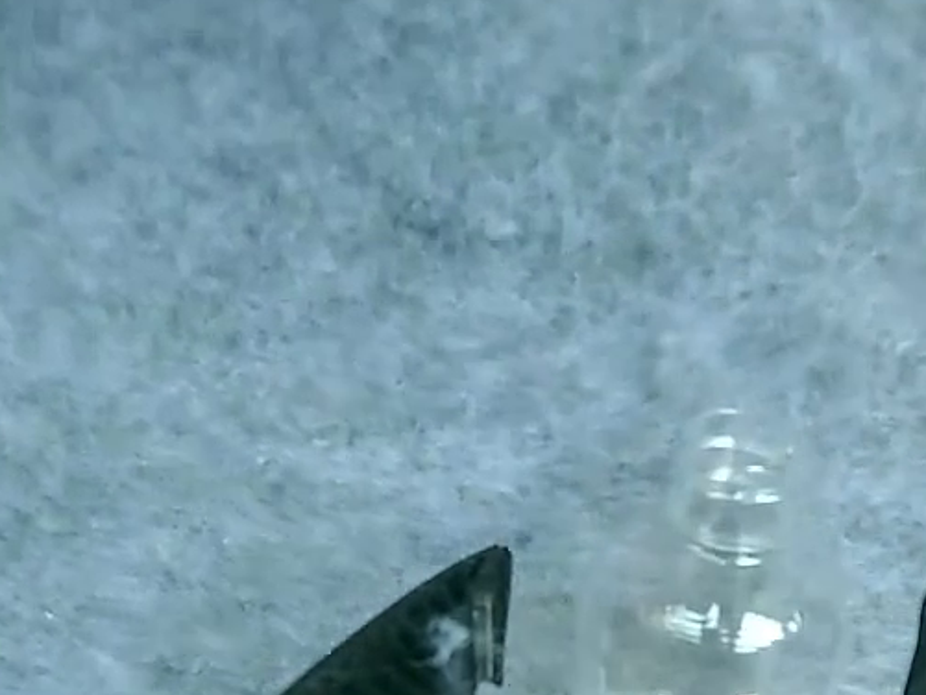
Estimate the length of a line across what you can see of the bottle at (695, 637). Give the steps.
Real size ~ 4.9 cm
Edges: (577, 629), (843, 649)
Size in pixels = sqrt((843 - 577)**2 + (649 - 629)**2) = 267 px
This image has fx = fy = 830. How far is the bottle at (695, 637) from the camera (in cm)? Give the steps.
Distance = focal length * real size / size in pixels = 830 * 4.9 / 267 = 15.2 cm
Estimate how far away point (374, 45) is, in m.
0.11
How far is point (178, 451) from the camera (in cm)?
14.4
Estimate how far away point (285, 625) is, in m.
0.16
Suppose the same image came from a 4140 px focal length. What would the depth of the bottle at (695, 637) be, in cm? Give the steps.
Distance = focal length * real size / size in pixels = 4140 * 4.9 / 267 = 76.0 cm
